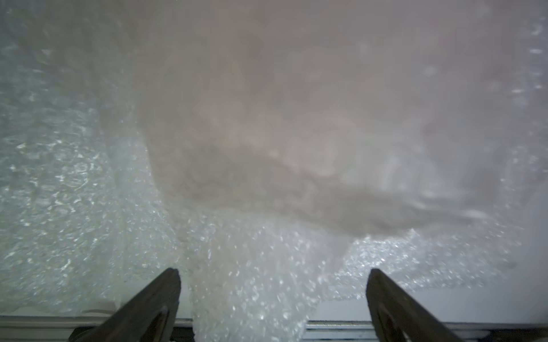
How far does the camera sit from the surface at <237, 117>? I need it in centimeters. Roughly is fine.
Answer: 13 cm.
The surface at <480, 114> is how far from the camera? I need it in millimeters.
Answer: 133 mm.
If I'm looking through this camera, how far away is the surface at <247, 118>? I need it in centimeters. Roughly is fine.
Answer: 13 cm.
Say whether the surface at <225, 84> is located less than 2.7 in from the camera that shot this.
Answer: Nope.
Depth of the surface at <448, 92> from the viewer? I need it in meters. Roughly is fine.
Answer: 0.12 m.
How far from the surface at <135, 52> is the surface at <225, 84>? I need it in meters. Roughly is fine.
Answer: 0.05 m.
